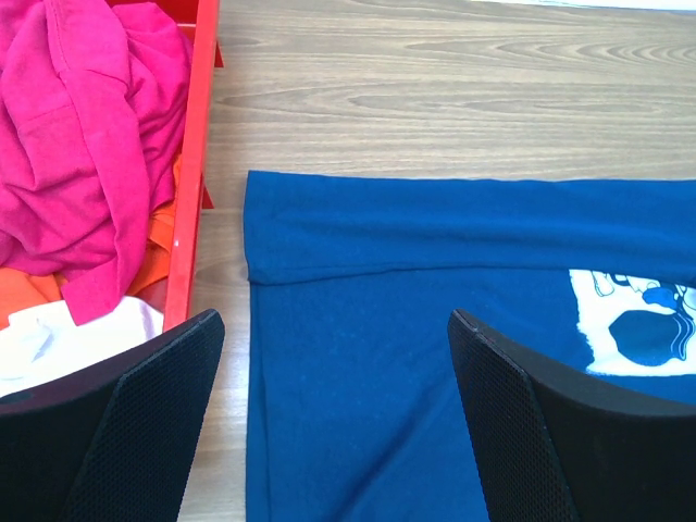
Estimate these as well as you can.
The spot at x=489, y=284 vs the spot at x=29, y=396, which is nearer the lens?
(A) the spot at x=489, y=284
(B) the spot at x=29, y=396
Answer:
(B)
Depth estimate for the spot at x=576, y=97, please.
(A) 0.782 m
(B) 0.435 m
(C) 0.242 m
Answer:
(B)
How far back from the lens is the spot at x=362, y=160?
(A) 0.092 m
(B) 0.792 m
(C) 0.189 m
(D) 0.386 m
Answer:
(D)
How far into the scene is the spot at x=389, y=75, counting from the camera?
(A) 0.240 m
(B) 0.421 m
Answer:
(B)
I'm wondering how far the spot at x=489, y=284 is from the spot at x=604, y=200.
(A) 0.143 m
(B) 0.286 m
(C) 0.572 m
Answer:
(A)
